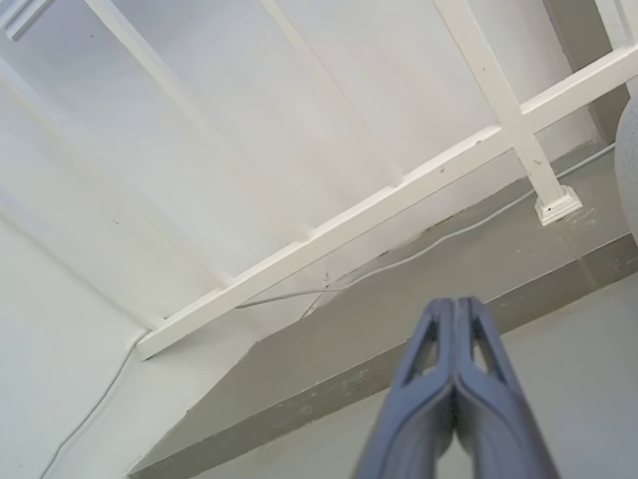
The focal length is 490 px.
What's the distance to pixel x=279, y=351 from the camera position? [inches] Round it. 42 in.
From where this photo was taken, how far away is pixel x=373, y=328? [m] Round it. 0.89 m.
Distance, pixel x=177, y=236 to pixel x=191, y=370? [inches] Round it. 14 in.
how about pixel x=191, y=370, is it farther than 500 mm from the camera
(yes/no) Yes.
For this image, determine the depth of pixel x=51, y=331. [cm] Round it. 102 cm.
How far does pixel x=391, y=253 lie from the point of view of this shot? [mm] 1086 mm.
